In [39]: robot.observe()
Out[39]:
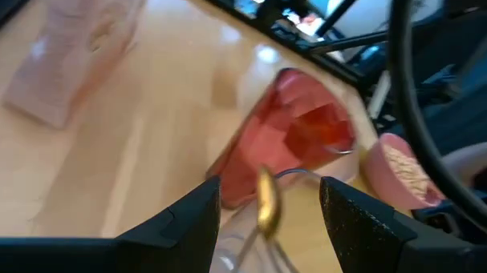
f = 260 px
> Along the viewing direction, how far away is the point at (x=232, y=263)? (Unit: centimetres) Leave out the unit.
27.3
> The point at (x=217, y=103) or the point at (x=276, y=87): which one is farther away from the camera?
point at (x=217, y=103)
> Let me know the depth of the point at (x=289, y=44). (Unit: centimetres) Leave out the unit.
66.4
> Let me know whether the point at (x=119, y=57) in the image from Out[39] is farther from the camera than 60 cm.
No
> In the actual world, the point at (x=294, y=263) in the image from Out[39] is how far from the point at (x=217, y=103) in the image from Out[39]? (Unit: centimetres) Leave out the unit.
25.0
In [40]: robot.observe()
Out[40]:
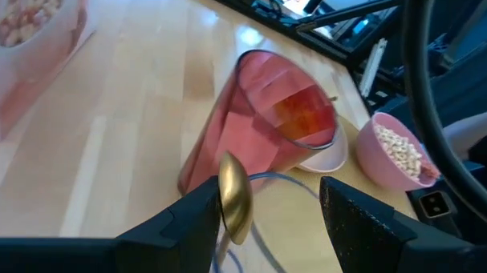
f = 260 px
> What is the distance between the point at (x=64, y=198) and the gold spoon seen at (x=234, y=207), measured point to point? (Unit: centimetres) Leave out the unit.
19.7
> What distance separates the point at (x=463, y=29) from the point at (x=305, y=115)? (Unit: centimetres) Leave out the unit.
84.4
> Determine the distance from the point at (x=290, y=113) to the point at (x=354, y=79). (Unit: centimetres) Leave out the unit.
58.2
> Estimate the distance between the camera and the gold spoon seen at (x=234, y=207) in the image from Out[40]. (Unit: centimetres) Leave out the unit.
10.0
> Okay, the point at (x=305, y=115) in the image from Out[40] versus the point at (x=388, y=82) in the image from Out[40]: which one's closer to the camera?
point at (x=305, y=115) in the image from Out[40]
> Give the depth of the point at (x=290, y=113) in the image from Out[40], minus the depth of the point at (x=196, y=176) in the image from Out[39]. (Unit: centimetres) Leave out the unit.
-8.0
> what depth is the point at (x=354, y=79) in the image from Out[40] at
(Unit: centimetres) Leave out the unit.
72.7
